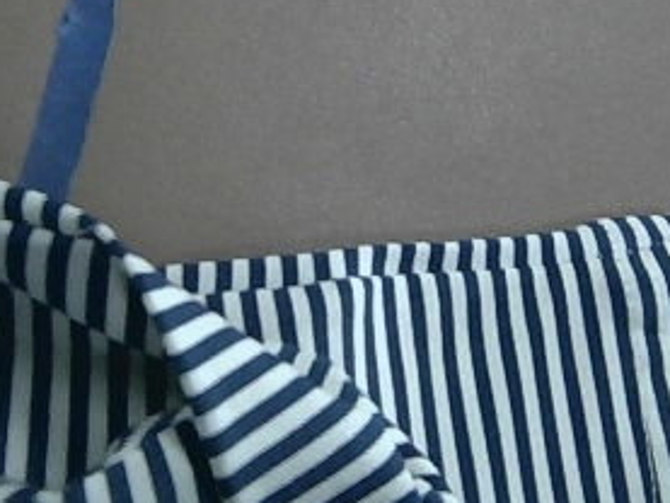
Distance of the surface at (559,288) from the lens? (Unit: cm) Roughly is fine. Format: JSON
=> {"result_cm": 23}
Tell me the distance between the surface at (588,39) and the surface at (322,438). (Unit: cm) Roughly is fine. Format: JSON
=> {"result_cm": 12}
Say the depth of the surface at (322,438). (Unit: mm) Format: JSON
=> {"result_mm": 186}
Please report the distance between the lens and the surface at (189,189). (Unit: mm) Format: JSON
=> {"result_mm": 219}
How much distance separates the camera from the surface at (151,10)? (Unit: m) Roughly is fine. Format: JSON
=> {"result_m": 0.22}
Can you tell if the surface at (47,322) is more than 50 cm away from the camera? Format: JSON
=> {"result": false}
